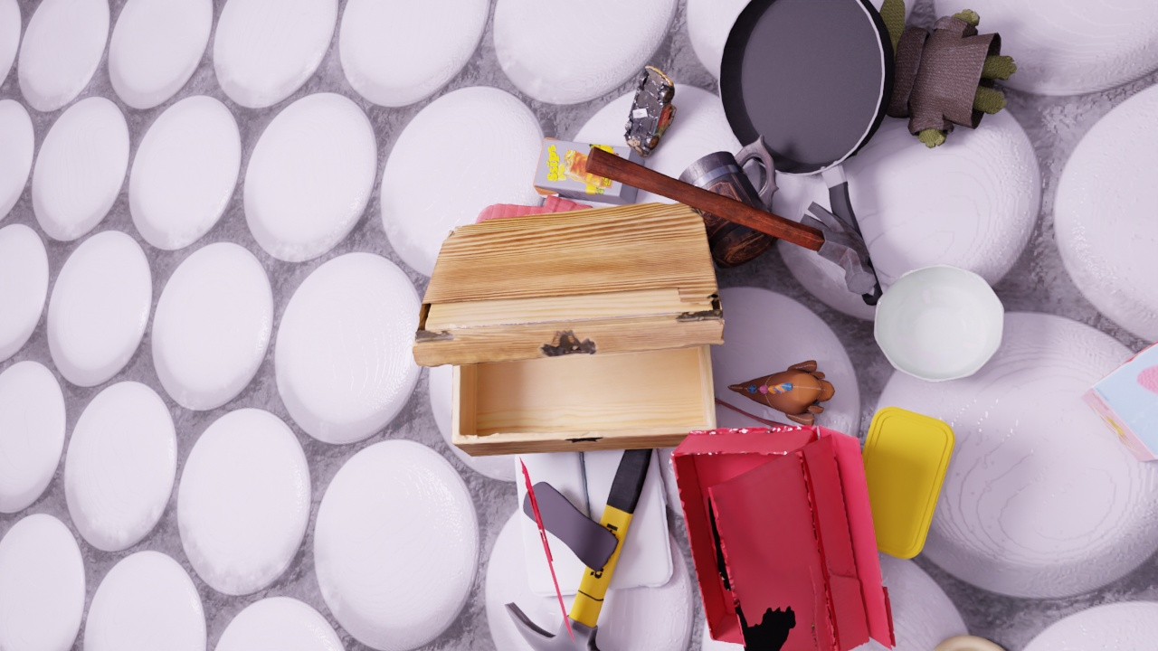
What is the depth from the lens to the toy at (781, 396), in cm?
86.8
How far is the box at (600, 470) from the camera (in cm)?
97.7
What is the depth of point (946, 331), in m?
0.797
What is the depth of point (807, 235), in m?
0.817
